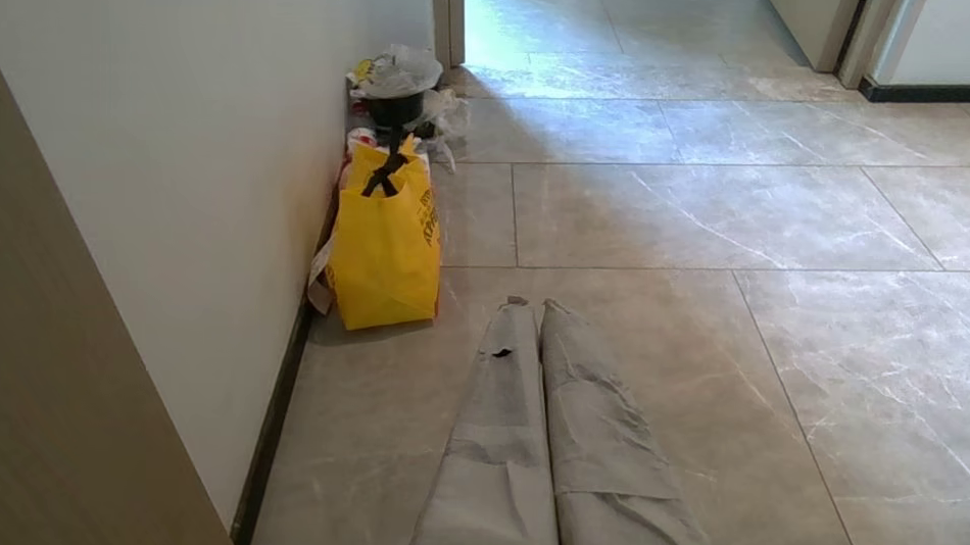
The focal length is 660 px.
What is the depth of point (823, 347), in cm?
109.9
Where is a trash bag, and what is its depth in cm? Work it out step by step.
Position in the image: (393, 77)
Edge pixels: (350, 79), (440, 63)
Size in pixels = √((440 − 350)² + (79 − 63)²) = 91 px
Actual size ≈ 20.5 cm
Distance = focal length × actual size ÷ size in pixels = 660 × 20.5 ÷ 91 = 148.7 cm
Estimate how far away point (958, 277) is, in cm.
124.3
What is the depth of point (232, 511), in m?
0.81
